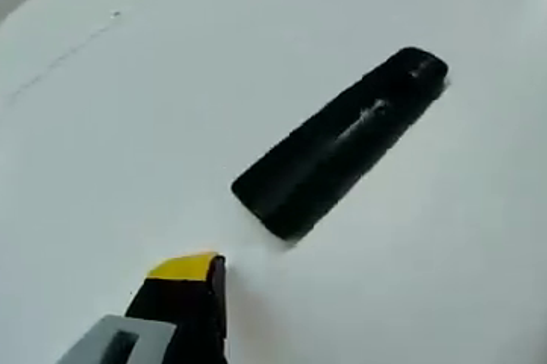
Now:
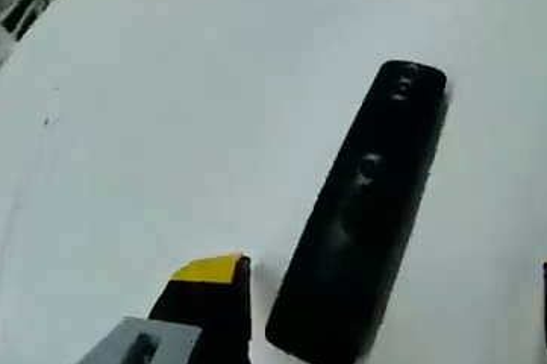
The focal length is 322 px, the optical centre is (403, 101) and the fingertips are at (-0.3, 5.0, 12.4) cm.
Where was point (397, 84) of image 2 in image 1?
[417, 65]
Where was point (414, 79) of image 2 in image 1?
[425, 65]
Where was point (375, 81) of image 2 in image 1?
[392, 57]
